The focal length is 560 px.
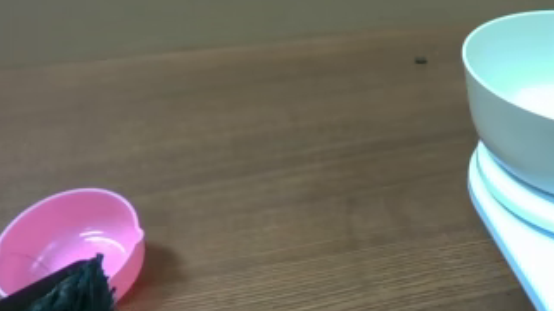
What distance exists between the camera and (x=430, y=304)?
12.12 inches

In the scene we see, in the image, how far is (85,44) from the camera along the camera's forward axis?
615 millimetres

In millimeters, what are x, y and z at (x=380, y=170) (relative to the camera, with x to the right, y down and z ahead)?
(77, 11, 412)

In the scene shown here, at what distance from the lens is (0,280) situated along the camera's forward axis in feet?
1.056

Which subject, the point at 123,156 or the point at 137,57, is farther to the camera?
the point at 137,57

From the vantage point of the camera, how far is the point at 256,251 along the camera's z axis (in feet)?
1.181

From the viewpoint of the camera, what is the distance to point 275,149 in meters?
0.449

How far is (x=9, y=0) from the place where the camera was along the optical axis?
0.585 metres

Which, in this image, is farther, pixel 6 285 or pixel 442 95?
pixel 442 95

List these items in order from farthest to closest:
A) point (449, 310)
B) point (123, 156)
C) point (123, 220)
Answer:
point (123, 156) → point (123, 220) → point (449, 310)

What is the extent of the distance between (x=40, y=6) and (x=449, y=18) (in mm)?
431

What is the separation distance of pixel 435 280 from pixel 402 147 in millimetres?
136

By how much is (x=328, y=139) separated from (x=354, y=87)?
0.089 metres

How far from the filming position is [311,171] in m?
0.420

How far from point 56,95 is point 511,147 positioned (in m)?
0.425

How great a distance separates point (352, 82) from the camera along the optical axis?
52.9cm

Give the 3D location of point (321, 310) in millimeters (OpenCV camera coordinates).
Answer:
(26, 84, 317)

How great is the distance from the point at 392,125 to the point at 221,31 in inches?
9.67

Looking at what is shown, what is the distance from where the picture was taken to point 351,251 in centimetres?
34.9

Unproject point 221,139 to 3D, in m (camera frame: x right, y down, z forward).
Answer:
(-0.042, -0.014, 0.468)

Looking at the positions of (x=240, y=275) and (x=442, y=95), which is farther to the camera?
(x=442, y=95)

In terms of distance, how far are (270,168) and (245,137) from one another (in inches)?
1.92

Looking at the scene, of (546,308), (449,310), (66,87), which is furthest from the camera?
(66,87)
